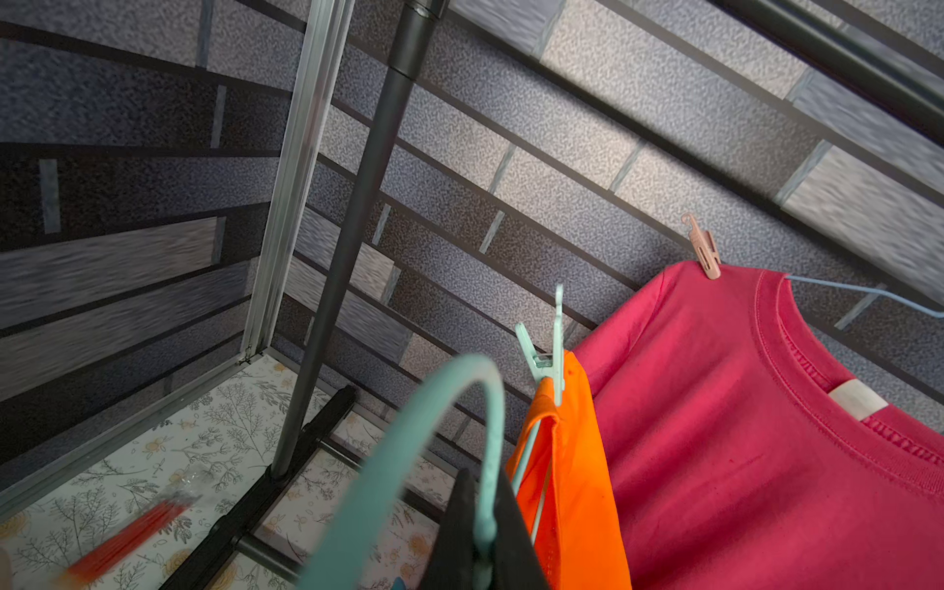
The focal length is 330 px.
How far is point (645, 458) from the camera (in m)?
0.408
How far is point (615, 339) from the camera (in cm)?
45.8
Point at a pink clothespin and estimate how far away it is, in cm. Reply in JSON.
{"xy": [703, 242], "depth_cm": 37.4}
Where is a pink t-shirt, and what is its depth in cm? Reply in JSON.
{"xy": [768, 492], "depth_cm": 31.4}
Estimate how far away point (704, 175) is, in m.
0.435
